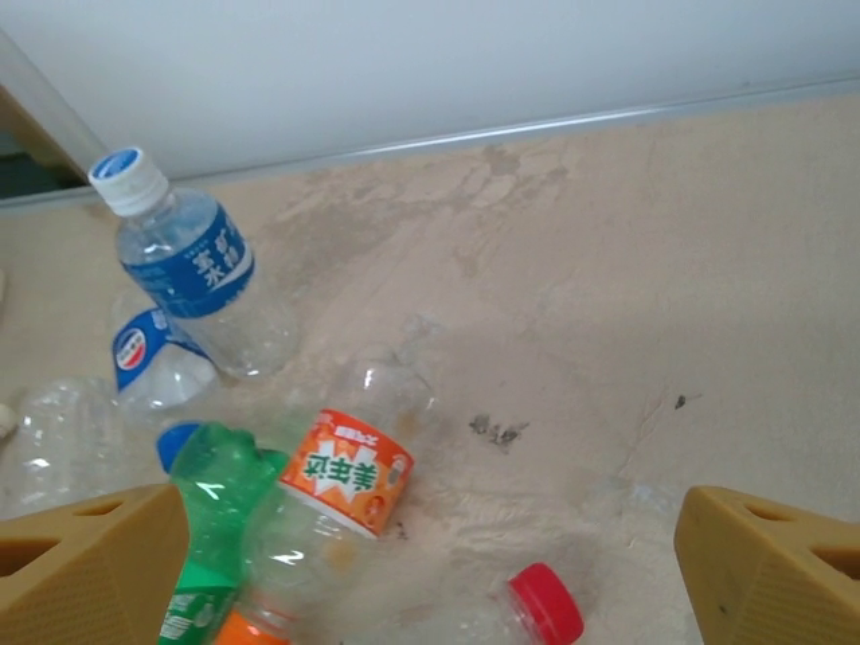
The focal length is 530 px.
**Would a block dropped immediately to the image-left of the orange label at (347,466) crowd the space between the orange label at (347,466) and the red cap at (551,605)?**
no

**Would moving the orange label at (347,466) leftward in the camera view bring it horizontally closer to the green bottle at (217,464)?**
yes

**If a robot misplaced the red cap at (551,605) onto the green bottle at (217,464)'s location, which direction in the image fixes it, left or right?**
right

